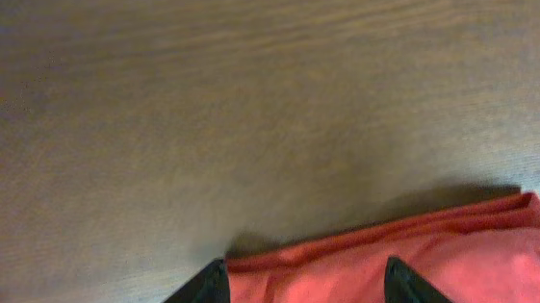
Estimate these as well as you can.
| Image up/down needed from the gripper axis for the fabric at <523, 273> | down |
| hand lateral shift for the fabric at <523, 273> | 0.13 m to the right |
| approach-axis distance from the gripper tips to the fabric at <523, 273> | 0.07 m |
